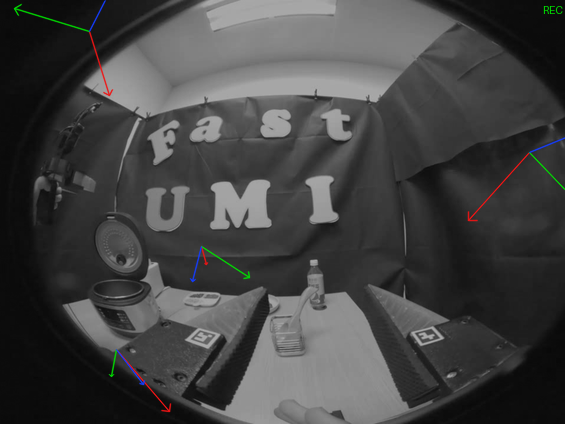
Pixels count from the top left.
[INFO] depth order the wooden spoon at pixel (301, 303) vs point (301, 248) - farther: Point (301, 248).
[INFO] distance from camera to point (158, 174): 104.0 cm.
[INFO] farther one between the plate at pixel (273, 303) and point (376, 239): Point (376, 239).
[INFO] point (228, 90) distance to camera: 119.1 cm.
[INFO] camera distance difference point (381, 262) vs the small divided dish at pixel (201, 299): 20.7 cm.
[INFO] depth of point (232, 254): 103.0 cm.
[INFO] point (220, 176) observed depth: 109.7 cm.
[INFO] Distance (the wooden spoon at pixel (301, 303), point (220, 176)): 93.4 cm.
